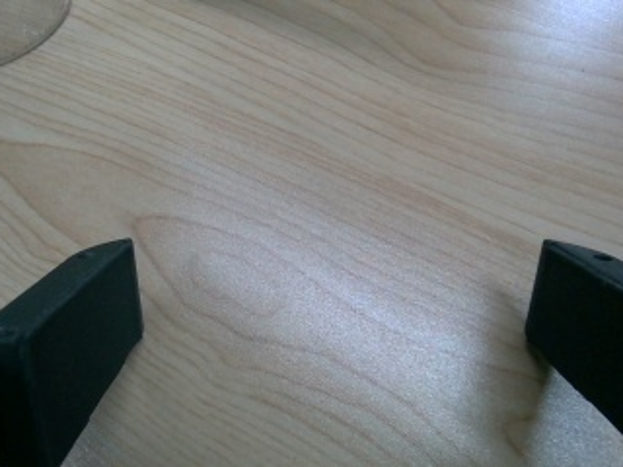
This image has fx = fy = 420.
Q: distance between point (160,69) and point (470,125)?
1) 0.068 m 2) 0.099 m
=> 2) 0.099 m
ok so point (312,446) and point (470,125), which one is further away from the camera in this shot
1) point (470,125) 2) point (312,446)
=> 1) point (470,125)
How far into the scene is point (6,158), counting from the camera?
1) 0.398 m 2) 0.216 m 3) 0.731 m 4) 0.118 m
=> 4) 0.118 m
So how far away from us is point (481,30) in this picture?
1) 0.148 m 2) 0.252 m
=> 1) 0.148 m
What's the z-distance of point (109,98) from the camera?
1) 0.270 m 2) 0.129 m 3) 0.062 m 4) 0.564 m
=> 2) 0.129 m
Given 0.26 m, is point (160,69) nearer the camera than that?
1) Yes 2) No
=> 1) Yes
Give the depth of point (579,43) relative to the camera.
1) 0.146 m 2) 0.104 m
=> 1) 0.146 m
